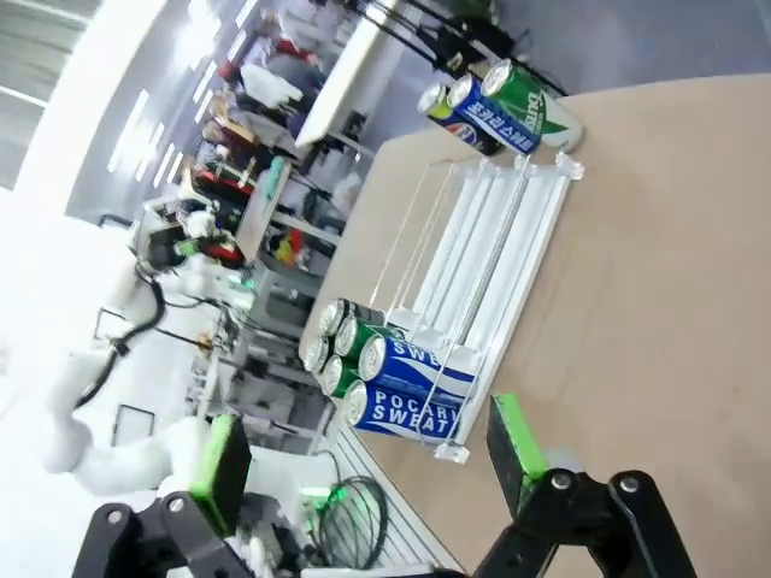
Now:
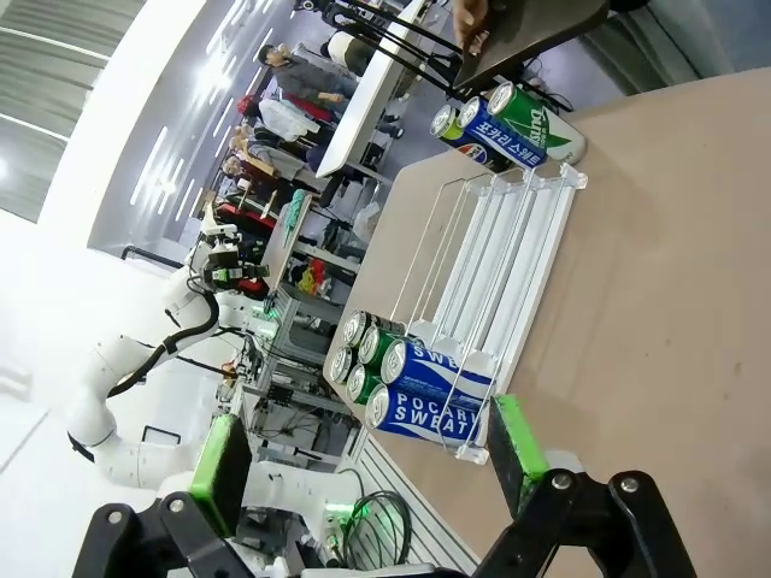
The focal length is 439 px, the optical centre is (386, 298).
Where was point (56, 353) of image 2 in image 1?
[32, 323]
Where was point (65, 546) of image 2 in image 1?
[43, 521]
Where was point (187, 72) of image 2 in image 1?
[169, 35]
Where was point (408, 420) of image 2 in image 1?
[387, 419]
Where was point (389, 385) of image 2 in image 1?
[367, 383]
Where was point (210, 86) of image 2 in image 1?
[192, 49]
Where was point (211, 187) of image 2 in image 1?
[190, 152]
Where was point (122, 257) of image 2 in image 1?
[99, 224]
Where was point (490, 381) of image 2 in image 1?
[473, 378]
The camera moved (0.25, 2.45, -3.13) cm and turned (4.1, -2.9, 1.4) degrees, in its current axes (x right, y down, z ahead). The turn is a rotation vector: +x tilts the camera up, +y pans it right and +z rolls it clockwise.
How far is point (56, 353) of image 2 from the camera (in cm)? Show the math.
Match in image 1: (32, 323)
Lens distortion: too large to triangulate
Depth ≈ 313.8 cm
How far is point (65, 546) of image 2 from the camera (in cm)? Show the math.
Match in image 1: (43, 521)
Lens distortion: too large to triangulate
Depth ≈ 219.4 cm
